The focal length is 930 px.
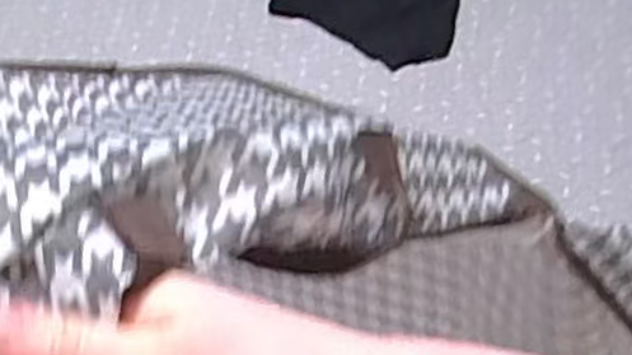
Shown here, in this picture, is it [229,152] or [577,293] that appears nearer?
[229,152]

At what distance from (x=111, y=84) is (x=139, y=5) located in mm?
831

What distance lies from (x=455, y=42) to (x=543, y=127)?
0.183m

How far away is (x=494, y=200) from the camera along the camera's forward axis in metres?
0.488

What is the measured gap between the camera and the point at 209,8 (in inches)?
54.97

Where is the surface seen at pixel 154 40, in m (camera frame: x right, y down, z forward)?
(-0.236, -0.201, 1.366)

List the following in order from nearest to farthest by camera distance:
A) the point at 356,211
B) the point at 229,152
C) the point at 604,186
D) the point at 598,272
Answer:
the point at 229,152 < the point at 356,211 < the point at 598,272 < the point at 604,186

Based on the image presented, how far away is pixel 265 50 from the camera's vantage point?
4.377ft

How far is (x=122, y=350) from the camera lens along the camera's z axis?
27.1 cm

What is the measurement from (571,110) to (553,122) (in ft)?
0.100

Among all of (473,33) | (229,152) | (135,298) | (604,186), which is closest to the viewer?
(135,298)

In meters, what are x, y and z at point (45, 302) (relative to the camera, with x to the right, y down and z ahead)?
(-0.084, 0.039, 0.291)

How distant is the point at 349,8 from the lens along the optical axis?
4.399ft

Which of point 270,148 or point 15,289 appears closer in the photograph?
point 15,289

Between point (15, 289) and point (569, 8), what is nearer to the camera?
point (15, 289)

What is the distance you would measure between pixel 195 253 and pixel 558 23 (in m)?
1.103

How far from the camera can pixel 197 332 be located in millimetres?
275

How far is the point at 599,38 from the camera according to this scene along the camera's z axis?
1.297 meters

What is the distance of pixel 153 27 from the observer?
138.0cm

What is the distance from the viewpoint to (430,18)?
1.311 metres

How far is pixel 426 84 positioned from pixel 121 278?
1022mm

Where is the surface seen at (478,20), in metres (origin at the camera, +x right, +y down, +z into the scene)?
(0.234, -0.225, 1.330)

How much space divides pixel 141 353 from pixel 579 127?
3.389 feet
